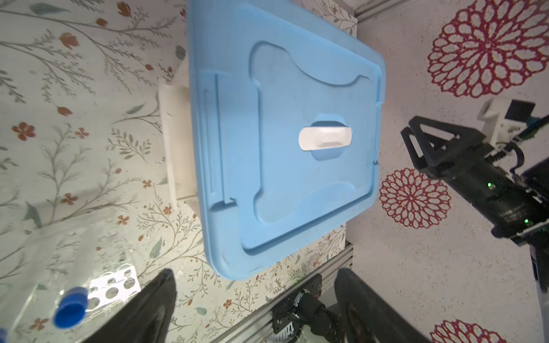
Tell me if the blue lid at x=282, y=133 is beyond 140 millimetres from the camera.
Yes.
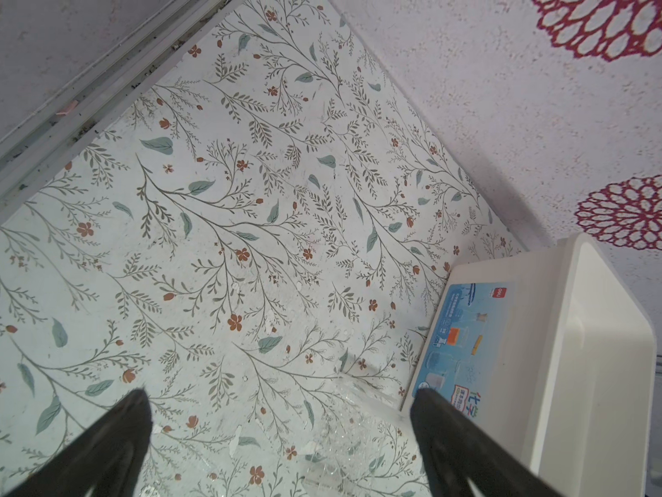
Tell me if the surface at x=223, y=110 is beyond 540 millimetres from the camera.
No.
